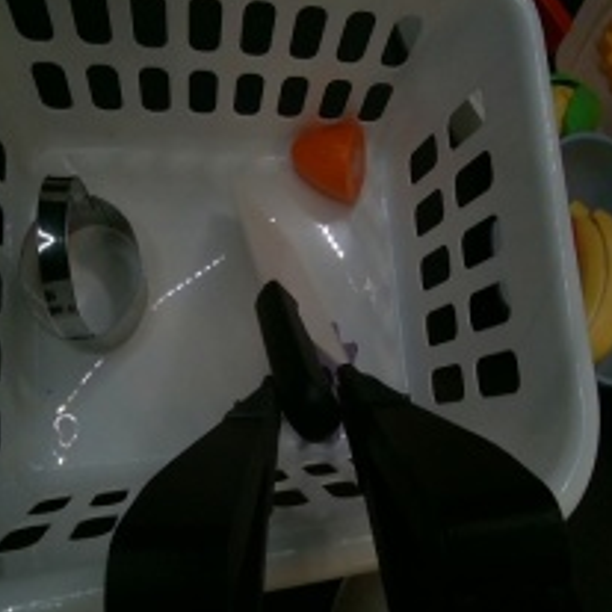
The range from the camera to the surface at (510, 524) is 2.8in.
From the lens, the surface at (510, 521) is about 2.8in away.
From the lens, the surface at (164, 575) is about 2.7in away.
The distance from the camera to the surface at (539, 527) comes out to 2.8in.
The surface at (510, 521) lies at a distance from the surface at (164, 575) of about 2.1in.
